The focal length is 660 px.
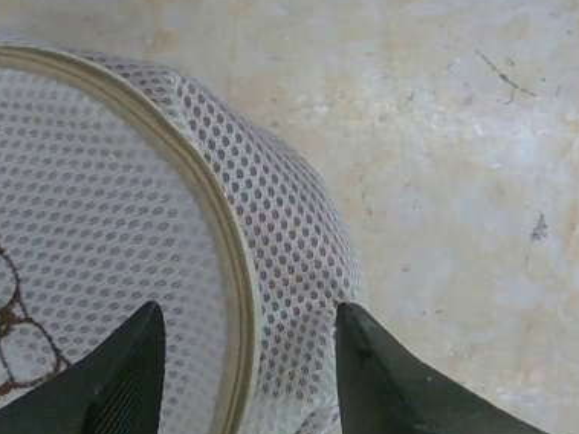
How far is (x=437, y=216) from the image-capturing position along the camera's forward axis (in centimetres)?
28.9

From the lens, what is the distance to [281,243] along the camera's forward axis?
19.0cm

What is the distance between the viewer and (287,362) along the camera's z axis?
0.191 metres

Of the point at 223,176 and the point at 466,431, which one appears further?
the point at 223,176

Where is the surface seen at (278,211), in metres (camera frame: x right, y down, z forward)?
(-0.003, -0.001, 0.193)

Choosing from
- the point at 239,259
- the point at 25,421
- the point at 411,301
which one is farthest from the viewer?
the point at 411,301

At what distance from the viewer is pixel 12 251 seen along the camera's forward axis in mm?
195

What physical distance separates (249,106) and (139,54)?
56mm

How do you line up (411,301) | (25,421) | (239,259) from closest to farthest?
(25,421) → (239,259) → (411,301)

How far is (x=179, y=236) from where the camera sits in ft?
0.604

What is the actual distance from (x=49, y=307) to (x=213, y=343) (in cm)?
5.3

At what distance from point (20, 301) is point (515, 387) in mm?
199

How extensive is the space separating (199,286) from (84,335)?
4.1 centimetres

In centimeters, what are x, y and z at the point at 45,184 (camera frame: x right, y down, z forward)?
(-7.2, -1.0, 19.2)

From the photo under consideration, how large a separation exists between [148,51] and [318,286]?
160mm

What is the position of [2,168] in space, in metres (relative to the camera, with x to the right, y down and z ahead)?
(-0.086, -0.014, 0.194)

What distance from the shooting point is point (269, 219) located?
190 mm

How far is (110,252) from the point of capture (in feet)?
0.620

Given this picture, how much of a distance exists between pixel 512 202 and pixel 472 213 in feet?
0.058

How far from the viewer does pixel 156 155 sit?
184 mm

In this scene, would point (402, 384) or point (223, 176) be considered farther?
point (223, 176)

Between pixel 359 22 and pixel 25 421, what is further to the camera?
pixel 359 22

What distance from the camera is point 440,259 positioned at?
0.286 metres
